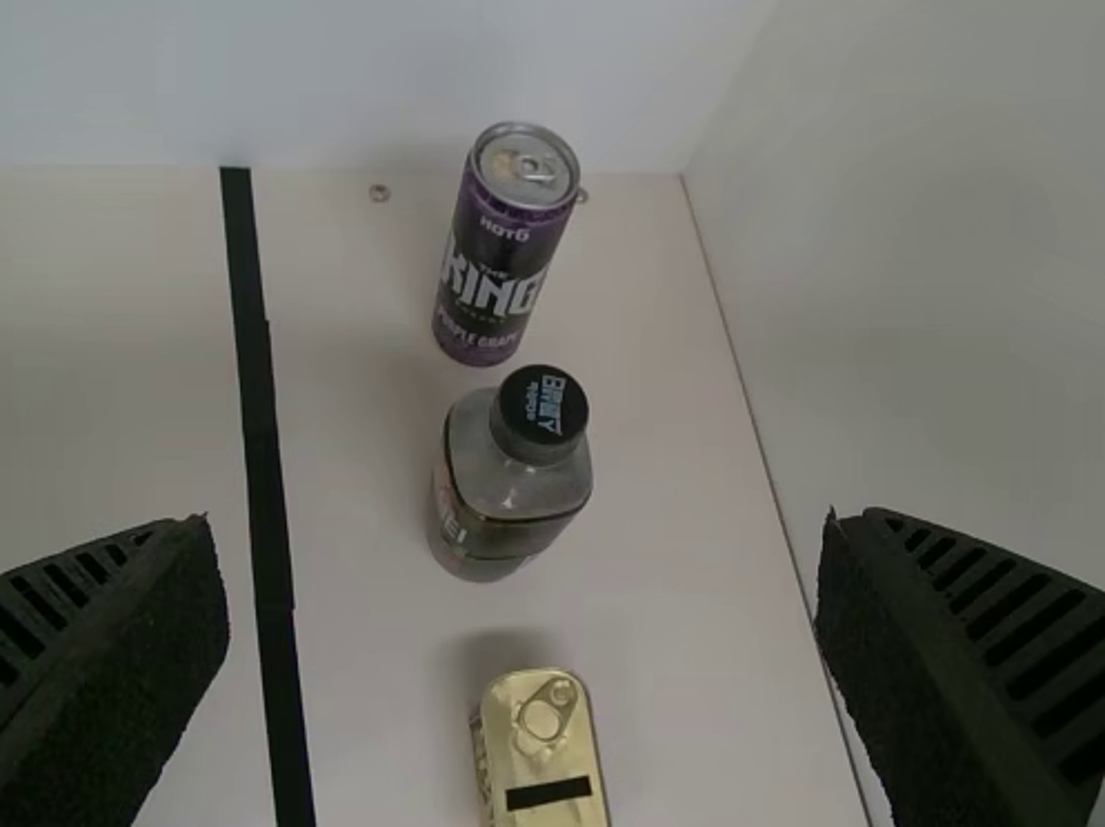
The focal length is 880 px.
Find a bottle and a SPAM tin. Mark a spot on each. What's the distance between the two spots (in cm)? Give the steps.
Bottle: at (512, 485), depth ≈ 38.1 cm
SPAM tin: at (545, 785), depth ≈ 42.0 cm
Offset across the image ≈ 14.5 cm
Depth offset = 42.0 − 38.1 = 3.9 cm
Total distance = √(offset across the image² + depth offset²) = √(14.5² + 3.9²) = 15.0 cm
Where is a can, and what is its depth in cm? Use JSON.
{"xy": [501, 250], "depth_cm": 44.2}
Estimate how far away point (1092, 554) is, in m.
0.36
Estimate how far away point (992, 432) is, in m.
0.40
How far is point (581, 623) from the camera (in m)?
0.50
